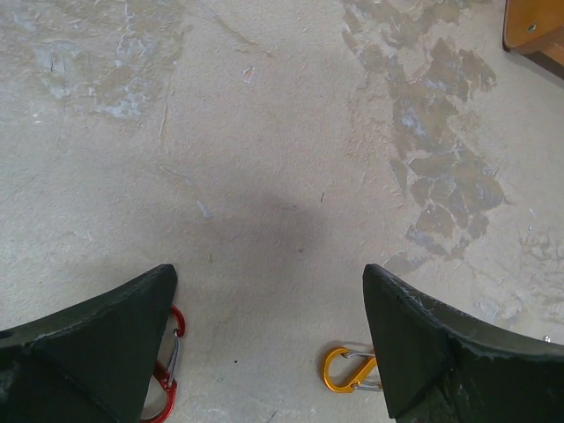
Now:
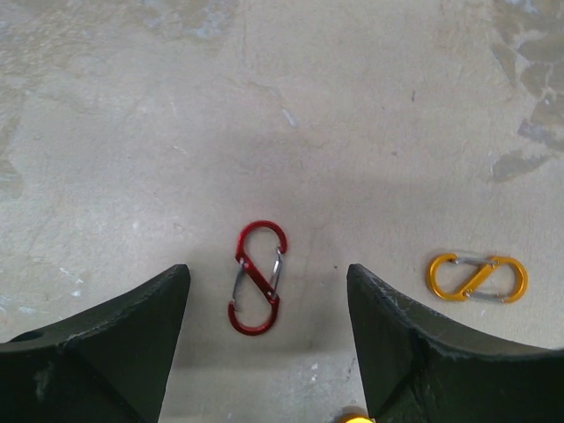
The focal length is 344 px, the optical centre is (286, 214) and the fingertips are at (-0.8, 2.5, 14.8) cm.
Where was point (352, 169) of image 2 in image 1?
[260, 264]
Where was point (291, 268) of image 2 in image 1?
[191, 363]
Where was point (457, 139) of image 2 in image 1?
[357, 240]
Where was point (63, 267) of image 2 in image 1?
out of view
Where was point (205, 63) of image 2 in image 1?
[118, 144]
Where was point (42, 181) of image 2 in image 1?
out of view
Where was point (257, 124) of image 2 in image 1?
[169, 213]
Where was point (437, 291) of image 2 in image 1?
[328, 383]
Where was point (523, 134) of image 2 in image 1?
[409, 238]
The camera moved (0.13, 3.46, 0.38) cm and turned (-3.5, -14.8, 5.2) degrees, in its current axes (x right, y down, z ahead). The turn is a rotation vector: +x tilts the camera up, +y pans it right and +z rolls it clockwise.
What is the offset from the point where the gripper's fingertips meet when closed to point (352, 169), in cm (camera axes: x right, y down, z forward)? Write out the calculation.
In image 1: (260, 264)
Lens distortion: small
With the camera's turn undone = (260, 264) rotated by (3.5, 14.8, -5.2) degrees = (353, 241)
Parallax in y = 241 - 169 = 72 px
Pixels from centre = 241 - 214 = 27 px
Depth = (focal length * move down - pixels from centre * move ahead) / parallax = (344 * 3.46 - 27 * 0.38) / 72 = (1190.24 - 10.26) / 72 = 1179.98 / 72 = 16.4 cm
Right of the camera = (x - centre x) * depth / focal length = (352 - 286) * 16.4 / 344 = 3.1 cm
Down from the camera = (y - centre y) * depth / focal length = (169 - 214) * 16.4 / 344 = -2.1 cm
Offset = (right, down, depth) - fingertips = (3.1, -2.1, 16.4) - (-0.8, 2.5, 14.8) = (3.9, -4.6, 1.6) cm
Between the fingers? no
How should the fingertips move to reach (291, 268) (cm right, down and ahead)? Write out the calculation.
In image 1: (191, 363)
Lens distortion: small
With the camera's turn undone = (191, 363) rotated by (3.5, 14.8, -5.2) degrees = (295, 338)
Parallax in y = 338 - 268 = 70 px
Pixels from centre = 338 - 214 = 124 px
Depth = (focal length * move down - pixels from centre * move ahead) / parallax = (344 * 3.46 - 124 * 0.38) / 70 = (1190.24 - 47.12) / 70 = 1143.12 / 70 = 16.3 cm
Right of the camera = (x - centre x) * depth / focal length = (291 - 286) * 16.3 / 344 = 0.2 cm
Down from the camera = (y - centre y) * depth / focal length = (268 - 214) * 16.3 / 344 = 2.6 cm
Offset = (right, down, depth) - fingertips = (0.2, 2.6, 16.3) - (-0.8, 2.5, 14.8) = (1.0, 0.1, 1.5) cm
Between the fingers? maybe
